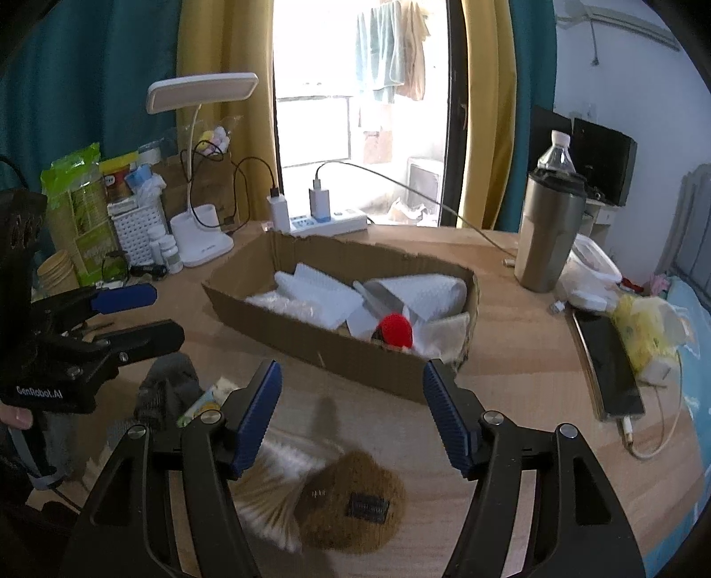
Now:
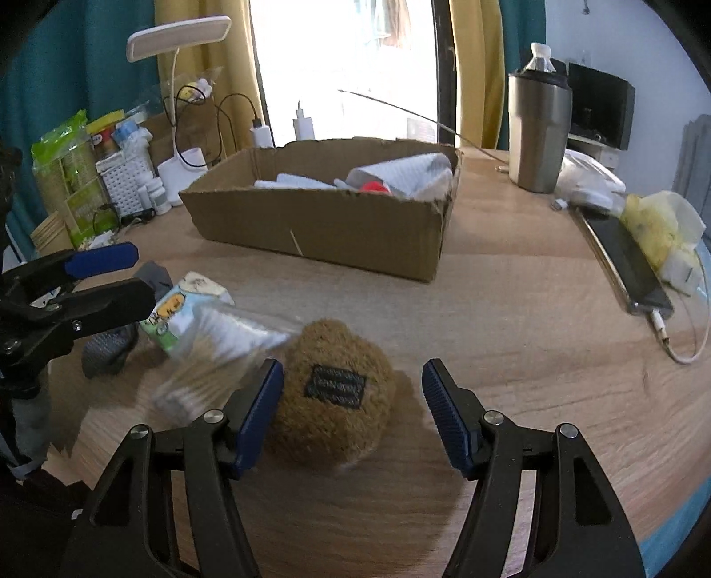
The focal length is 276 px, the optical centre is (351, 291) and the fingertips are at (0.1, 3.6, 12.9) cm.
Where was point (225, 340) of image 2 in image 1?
[274, 467]
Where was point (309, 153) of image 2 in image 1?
[330, 252]
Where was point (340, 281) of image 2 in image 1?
[360, 400]
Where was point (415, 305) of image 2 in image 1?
[423, 427]
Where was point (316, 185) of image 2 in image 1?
[337, 291]
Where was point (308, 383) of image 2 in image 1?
[347, 505]
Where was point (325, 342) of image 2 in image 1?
[358, 475]
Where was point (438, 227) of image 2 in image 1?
[452, 376]
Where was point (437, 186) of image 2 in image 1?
[455, 331]
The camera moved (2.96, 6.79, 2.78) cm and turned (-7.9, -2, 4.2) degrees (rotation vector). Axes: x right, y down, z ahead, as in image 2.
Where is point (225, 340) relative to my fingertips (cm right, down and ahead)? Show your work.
In image 1: (274, 467)
Lens distortion: too large to triangulate
Estimated depth: about 13.2 cm
Right of the camera: about -6.6 cm
Down from the camera: about 2.6 cm
Offset = (right, down, depth) - fingertips = (-6.6, 2.6, 13.2) - (0.1, 3.6, 12.9) = (-6.7, -1.0, 0.3) cm
Would the fingertips close on that exact spot? no
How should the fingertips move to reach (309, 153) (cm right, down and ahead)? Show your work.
In image 1: (330, 252)
Lens distortion: too large to triangulate
Estimated depth: about 28.3 cm
Right of the camera: about -4.8 cm
Down from the camera: about -15.6 cm
Offset = (right, down, depth) - fingertips = (-4.8, -15.6, 28.3) - (0.1, 3.6, 12.9) = (-4.9, -19.2, 15.4) cm
Would the fingertips close on that exact spot? no
